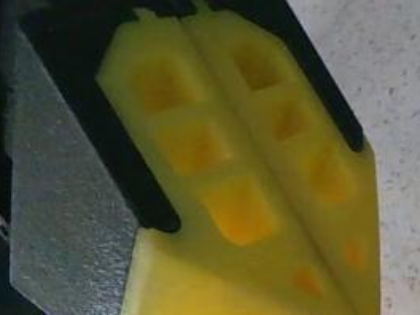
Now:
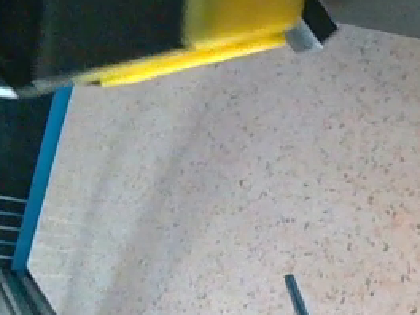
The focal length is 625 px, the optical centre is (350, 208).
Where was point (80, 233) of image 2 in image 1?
hidden
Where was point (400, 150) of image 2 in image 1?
out of view
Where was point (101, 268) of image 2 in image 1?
hidden
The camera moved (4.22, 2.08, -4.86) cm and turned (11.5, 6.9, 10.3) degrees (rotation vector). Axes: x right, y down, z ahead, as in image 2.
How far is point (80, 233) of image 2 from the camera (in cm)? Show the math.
Same point in image 1: hidden, so can't triangulate
Depth ≈ 57.1 cm
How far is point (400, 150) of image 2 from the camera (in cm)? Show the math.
Same point in image 1: out of view, so can't triangulate
Depth ≈ 27.9 cm
